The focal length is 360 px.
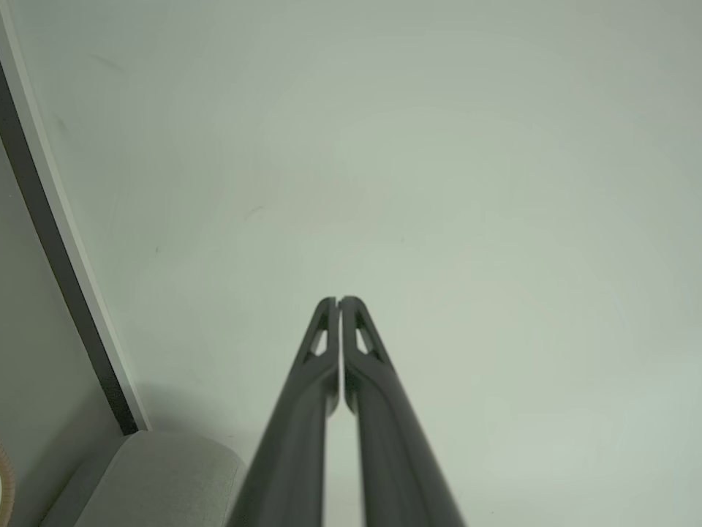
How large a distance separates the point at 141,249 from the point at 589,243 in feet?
2.48

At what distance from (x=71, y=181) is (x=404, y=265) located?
555 mm

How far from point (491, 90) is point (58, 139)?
2.078 feet

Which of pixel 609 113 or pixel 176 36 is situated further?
pixel 609 113

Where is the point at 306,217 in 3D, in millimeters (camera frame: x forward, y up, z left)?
(578, 73, 72)

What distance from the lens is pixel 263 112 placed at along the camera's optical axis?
0.51 metres

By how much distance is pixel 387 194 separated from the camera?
1.857 feet

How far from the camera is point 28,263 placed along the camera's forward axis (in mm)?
543

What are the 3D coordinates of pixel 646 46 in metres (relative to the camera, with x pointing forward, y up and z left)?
(0.487, 0.289, -0.392)

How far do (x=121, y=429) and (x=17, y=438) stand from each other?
29.0 centimetres

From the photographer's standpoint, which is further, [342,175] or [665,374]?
[665,374]

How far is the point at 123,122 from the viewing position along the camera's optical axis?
50.2 centimetres

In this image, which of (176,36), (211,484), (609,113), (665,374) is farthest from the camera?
(665,374)

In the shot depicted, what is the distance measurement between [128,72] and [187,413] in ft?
2.21

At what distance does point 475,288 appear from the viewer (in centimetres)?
64.7

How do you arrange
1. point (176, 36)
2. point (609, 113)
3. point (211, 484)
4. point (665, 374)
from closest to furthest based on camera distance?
point (176, 36)
point (609, 113)
point (211, 484)
point (665, 374)

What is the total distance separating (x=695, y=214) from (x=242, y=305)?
0.78 m

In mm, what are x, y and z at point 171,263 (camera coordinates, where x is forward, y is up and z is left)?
(605, 0, 313)

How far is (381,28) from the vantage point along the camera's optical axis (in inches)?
18.50

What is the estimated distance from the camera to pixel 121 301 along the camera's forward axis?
636mm

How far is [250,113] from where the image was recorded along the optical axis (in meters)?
0.51

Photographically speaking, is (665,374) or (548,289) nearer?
(548,289)

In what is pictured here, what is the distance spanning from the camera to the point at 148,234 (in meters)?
0.58
